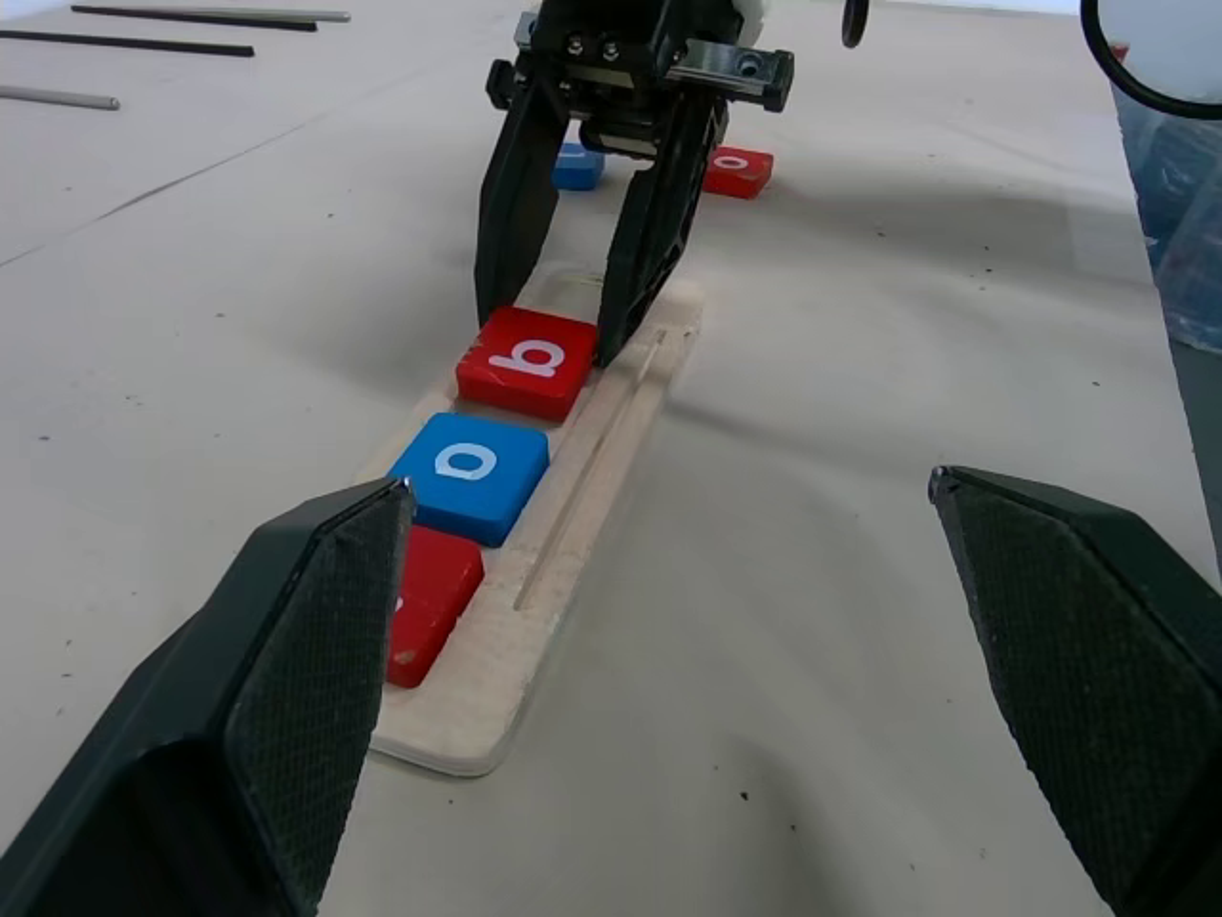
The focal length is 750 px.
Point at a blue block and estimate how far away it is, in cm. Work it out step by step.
Position in the image: (472, 469)
Endpoints: (404, 453), (529, 494)
Size in pixels = √((529 − 404)² + (494 − 453)²) = 132 px
Real size ≈ 3.2 cm
Depth = focal length × real size ÷ size in pixels = 750 × 3.2 ÷ 132 = 18.2 cm
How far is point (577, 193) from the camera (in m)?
0.31
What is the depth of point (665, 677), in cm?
14.2
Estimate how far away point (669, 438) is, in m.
0.19
